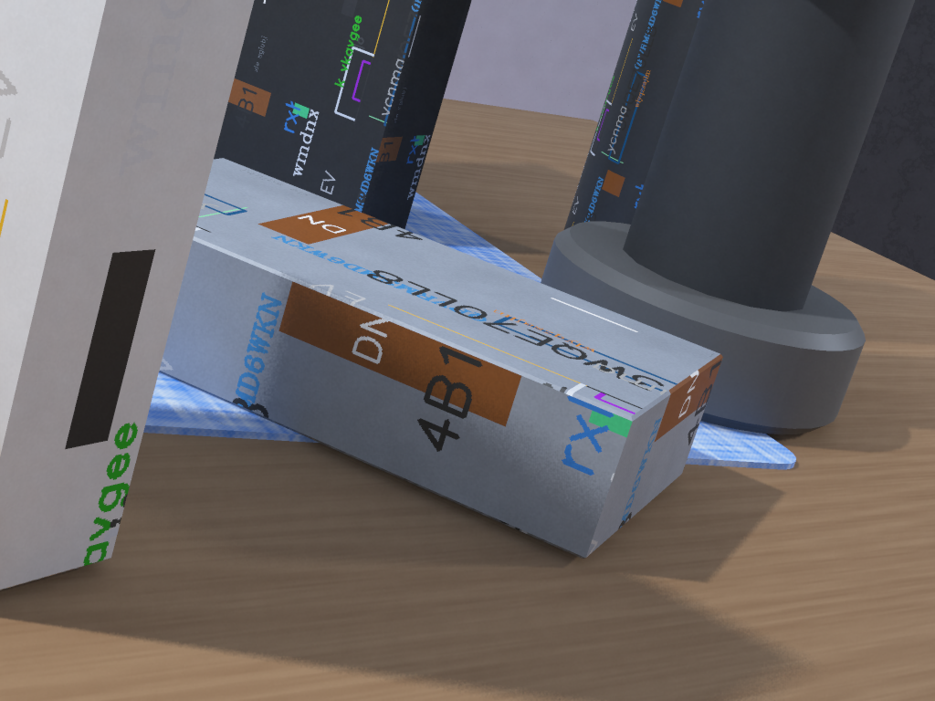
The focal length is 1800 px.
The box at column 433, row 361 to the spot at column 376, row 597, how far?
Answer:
They're about 7.3 cm apart.
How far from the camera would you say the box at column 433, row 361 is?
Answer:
43.4 cm from the camera.
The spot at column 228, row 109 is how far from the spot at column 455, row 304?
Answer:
That's roughly 22.7 cm.
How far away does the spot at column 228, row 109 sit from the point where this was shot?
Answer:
The spot at column 228, row 109 sits about 66.2 cm away.
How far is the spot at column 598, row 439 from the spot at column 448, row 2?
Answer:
Roughly 26.3 cm.
